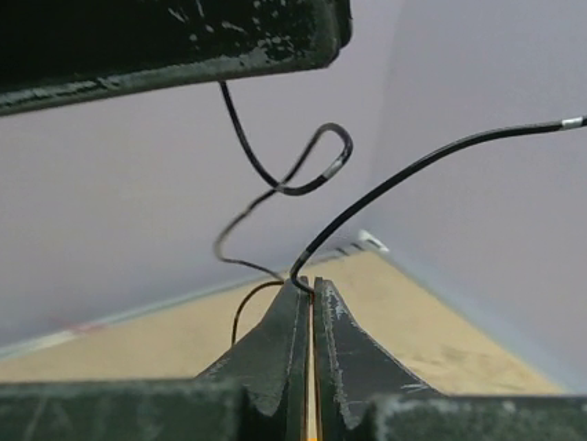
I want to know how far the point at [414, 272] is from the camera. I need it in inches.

29.6 in

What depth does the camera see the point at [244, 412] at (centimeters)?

3.7 cm

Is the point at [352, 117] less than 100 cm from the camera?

yes

